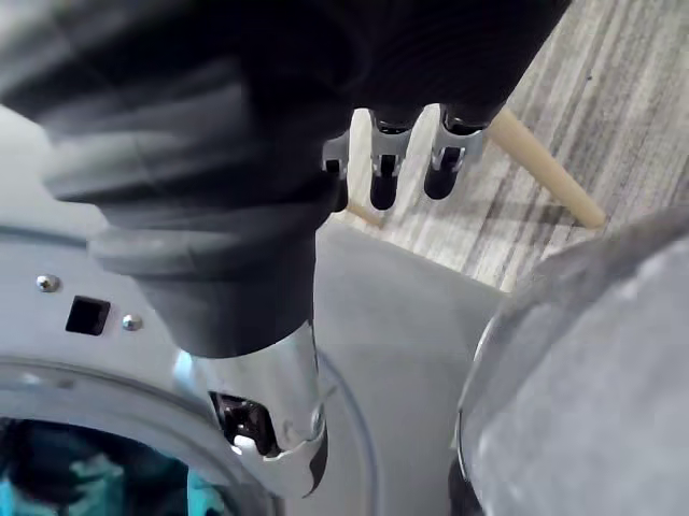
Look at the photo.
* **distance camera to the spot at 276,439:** 7.9 centimetres.
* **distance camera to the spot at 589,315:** 12.4 centimetres.
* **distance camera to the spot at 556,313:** 13.4 centimetres.
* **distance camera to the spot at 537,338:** 13.6 centimetres.
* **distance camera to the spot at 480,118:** 9.3 centimetres.
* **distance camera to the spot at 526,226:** 51.5 centimetres.
